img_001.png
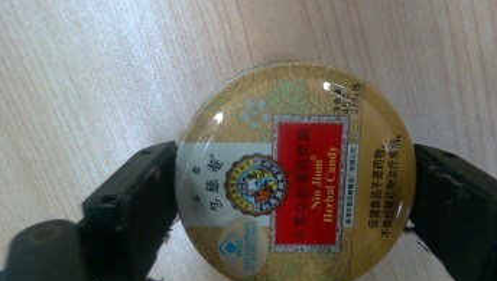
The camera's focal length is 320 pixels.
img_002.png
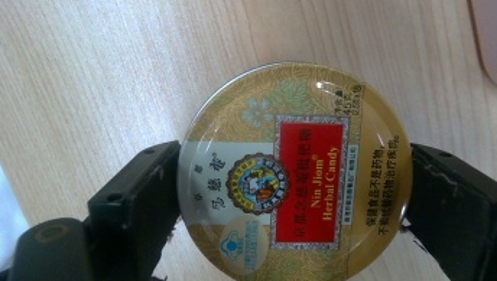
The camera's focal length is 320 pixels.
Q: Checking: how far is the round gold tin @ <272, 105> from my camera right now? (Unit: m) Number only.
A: 0.076
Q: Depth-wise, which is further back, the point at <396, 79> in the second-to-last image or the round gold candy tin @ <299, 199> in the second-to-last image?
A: point at <396, 79> in the second-to-last image
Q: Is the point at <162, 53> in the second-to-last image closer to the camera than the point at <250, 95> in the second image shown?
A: No
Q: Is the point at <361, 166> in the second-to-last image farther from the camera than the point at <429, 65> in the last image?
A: No
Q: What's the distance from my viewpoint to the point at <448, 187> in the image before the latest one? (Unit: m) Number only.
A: 0.073
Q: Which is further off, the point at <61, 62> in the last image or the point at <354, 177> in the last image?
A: point at <61, 62> in the last image
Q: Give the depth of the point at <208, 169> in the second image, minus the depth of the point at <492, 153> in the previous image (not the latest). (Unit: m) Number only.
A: -0.031
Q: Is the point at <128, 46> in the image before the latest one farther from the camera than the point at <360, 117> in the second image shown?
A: Yes
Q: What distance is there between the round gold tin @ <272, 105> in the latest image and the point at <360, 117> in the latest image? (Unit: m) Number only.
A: 0.022
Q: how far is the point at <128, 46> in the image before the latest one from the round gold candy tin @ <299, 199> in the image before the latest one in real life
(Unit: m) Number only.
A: 0.076
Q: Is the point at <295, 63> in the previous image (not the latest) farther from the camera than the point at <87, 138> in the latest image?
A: No
